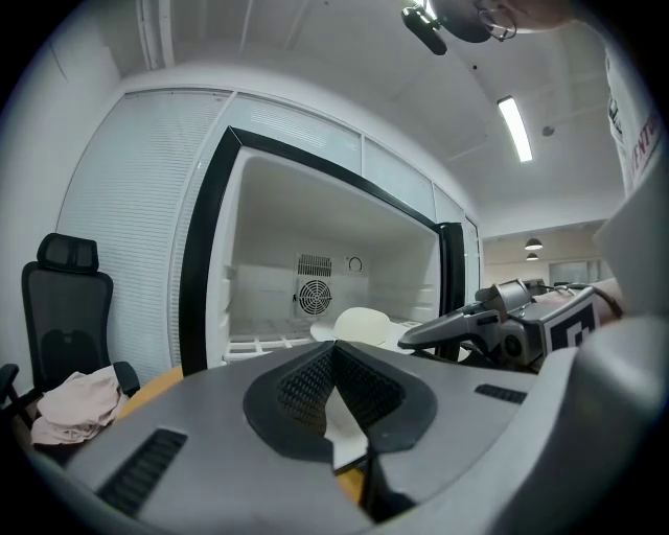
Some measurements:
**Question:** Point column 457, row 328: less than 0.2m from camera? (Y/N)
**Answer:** Y

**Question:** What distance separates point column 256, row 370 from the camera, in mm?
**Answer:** About 65mm

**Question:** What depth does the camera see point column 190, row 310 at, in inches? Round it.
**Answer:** About 3in

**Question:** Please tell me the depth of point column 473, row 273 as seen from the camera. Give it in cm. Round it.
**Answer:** About 217cm

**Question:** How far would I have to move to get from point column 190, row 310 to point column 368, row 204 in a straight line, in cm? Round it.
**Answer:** About 21cm

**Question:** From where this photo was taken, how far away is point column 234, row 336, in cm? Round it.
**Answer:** About 17cm

